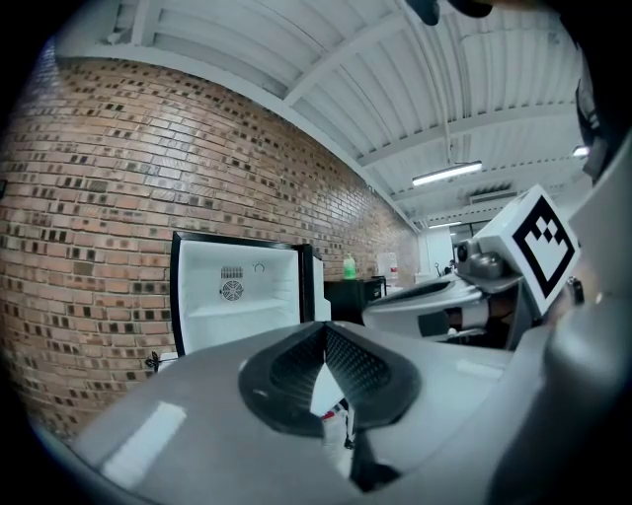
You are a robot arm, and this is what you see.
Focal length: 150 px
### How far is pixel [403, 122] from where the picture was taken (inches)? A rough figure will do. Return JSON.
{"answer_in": 56}

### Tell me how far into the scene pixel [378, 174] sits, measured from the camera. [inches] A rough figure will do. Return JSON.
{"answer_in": 103}

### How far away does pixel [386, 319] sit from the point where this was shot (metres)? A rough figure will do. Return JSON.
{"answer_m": 0.10}

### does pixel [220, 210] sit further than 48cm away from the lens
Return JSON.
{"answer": true}

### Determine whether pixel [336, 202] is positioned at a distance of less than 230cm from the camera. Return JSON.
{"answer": true}

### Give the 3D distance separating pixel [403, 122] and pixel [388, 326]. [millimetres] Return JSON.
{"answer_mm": 2400}

